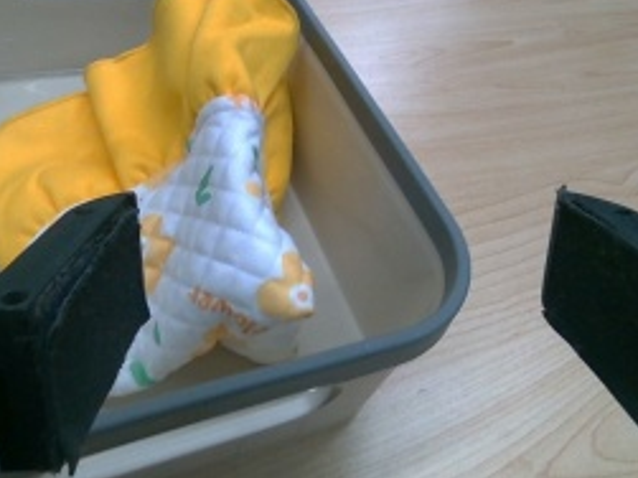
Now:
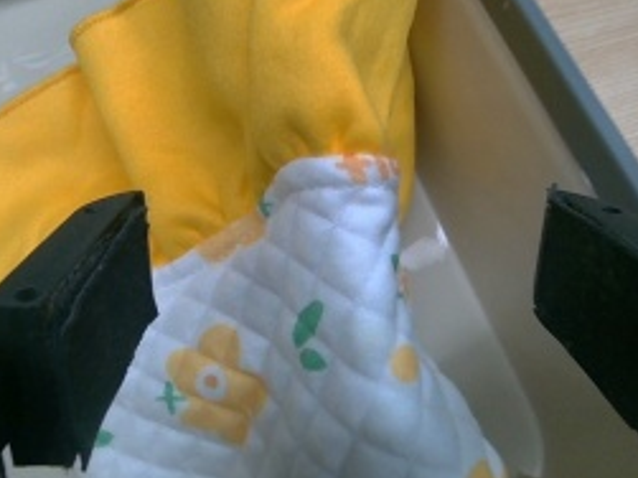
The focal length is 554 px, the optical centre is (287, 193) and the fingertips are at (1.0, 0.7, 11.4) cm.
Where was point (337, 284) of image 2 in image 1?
[222, 154]
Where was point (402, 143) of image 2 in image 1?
[280, 154]
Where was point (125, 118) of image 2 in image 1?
[111, 111]
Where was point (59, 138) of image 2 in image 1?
[63, 131]
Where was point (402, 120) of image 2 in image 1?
[280, 138]
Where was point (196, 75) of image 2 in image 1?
[159, 87]
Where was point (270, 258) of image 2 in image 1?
[188, 164]
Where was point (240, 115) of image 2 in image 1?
[181, 94]
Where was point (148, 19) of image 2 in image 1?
[135, 65]
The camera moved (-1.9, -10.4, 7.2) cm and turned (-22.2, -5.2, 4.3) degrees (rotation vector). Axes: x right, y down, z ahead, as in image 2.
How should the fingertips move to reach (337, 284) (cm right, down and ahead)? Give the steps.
Same point in image 1: (222, 154)
Lens distortion: small
Without the rotation = (222, 154) rotated by (22.2, 5.2, -4.3) degrees = (257, -75)
Parallax in y = -75 - 284 = -359 px
Pixels from centre = -75 - 193 = -268 px
Depth = (focal length * move down - pixels from centre * move ahead) / parallax = (554 * (-10.4) - (-268) * 7.2) / (-359) = (-5761.6 - (-1929.6)) / (-359) = -3832 / (-359) = 10.7 cm
Right of the camera = (x - centre x) * depth / focal length = (337 - 287) * 10.7 / 554 = 1.0 cm
Down from the camera = (y - centre y) * depth / focal length = (284 - 193) * 10.7 / 554 = 1.8 cm
Offset = (right, down, depth) - fingertips = (1.0, 1.8, 10.7) - (1.0, 0.7, 11.4) = (0.0, 1.1, -0.7) cm
Between the fingers? yes
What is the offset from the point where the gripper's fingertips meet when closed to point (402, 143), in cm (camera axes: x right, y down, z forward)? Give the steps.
Same point in image 1: (280, 154)
Lens distortion: small
Without the rotation = (280, 154) rotated by (22.2, 5.2, -4.3) degrees = (321, -82)
Parallax in y = -82 - 143 = -225 px
Pixels from centre = -82 - 193 = -275 px
Depth = (focal length * move down - pixels from centre * move ahead) / parallax = (554 * (-10.4) - (-275) * 7.2) / (-225) = (-5761.6 - (-1980)) / (-225) = -3781.6 / (-225) = 16.8 cm
Right of the camera = (x - centre x) * depth / focal length = (402 - 287) * 16.8 / 554 = 3.5 cm
Down from the camera = (y - centre y) * depth / focal length = (143 - 193) * 16.8 / 554 = -1.5 cm
Offset = (right, down, depth) - fingertips = (3.5, -1.5, 16.8) - (1.0, 0.7, 11.4) = (2.5, -2.2, 5.4) cm
Between the fingers? no
